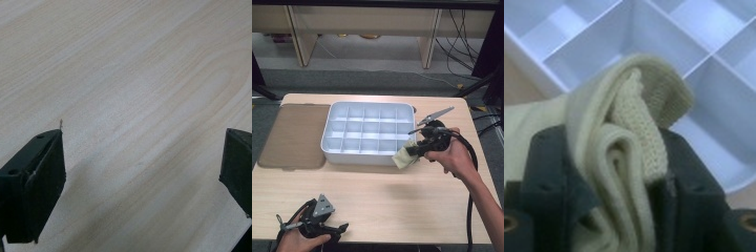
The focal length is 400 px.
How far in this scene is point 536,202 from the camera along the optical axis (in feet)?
0.228

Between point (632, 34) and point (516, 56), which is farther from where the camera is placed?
point (632, 34)

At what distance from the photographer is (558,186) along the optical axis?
0.236ft

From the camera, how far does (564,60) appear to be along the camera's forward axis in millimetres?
244

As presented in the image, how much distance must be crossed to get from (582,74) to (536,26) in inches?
2.40

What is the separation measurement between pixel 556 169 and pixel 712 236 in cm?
3.1

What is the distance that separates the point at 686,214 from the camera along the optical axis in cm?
7.5

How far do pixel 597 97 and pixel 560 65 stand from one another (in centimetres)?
16.2

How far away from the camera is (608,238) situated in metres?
0.081

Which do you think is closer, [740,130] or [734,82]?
[734,82]

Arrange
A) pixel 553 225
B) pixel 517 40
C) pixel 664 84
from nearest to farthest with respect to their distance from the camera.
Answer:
1. pixel 553 225
2. pixel 664 84
3. pixel 517 40

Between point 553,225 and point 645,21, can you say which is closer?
point 553,225

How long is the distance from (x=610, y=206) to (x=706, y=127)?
19.6cm

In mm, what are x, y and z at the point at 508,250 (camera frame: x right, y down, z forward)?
(-18, 19, 59)

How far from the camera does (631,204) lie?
0.085 metres

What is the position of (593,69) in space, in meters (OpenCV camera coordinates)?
(-0.026, -0.039, 0.281)

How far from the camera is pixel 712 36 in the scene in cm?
30.0

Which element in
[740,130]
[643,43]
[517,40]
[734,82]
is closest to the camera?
[517,40]

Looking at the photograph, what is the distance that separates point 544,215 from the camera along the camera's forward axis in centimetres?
7.0

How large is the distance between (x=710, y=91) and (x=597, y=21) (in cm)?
7.9

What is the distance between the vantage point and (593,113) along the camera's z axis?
8.8 centimetres

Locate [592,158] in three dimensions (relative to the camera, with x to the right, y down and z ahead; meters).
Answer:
(-0.008, 0.007, 0.084)
